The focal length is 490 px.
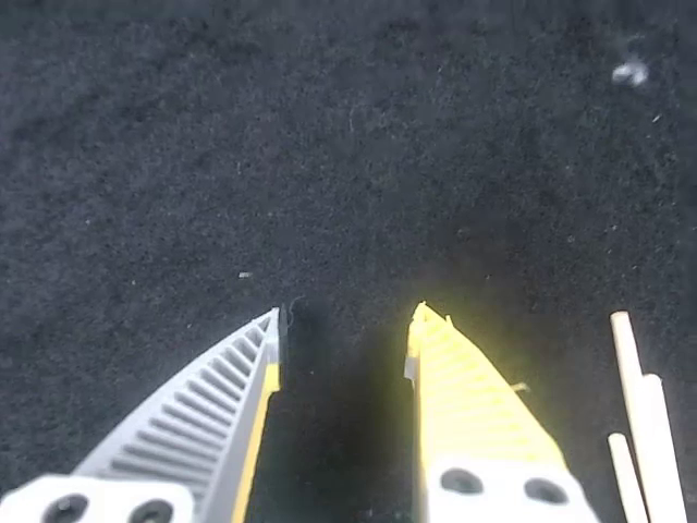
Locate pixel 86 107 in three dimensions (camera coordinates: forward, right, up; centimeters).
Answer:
(11.6, -5.8, 3.4)

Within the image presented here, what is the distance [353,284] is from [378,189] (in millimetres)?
26

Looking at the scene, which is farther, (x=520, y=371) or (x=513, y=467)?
(x=520, y=371)

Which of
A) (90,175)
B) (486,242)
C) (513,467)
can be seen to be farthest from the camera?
(486,242)

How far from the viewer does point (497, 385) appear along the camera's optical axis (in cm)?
9.9

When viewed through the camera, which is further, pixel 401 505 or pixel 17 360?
pixel 401 505

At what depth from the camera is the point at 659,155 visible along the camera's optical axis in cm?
14.5

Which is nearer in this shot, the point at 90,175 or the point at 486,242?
the point at 90,175

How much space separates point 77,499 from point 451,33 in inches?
5.00

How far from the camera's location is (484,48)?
13.1cm

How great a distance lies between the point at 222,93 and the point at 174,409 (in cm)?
7.4

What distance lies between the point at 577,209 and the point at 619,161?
1.8 cm

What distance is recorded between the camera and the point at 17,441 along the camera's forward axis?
0.122m

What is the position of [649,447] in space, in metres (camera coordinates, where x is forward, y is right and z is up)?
(0.154, 0.098, -0.060)

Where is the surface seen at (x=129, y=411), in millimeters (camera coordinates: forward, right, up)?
(126, -53, -40)

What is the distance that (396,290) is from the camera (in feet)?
0.444

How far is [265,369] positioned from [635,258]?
0.379ft

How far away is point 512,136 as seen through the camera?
13.6cm

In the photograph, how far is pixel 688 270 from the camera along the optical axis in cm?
15.3

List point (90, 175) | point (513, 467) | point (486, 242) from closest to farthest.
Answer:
point (513, 467) → point (90, 175) → point (486, 242)

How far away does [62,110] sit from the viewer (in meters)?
0.115

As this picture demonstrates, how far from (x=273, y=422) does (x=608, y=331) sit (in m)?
0.102

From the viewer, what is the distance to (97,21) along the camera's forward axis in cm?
11.3
